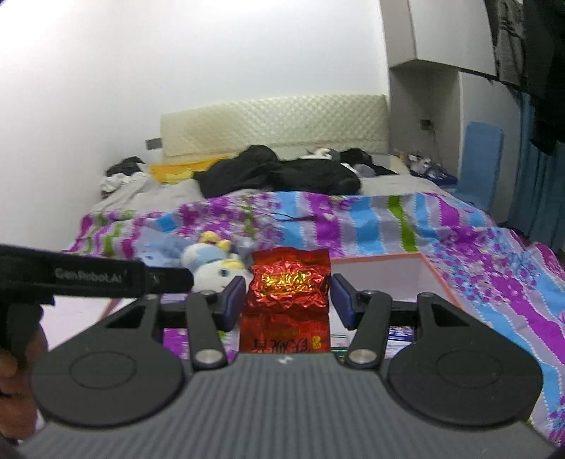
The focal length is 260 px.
The camera sees the box seen at [417, 268] at a depth of 496 mm.
The camera sees the crinkled red foil packet seen at [288, 300] at a depth of 134 mm.
The camera sees the point at [297, 37] at a depth of 1738 mm.
The camera sees the point at [466, 36] at a depth of 1187 mm.
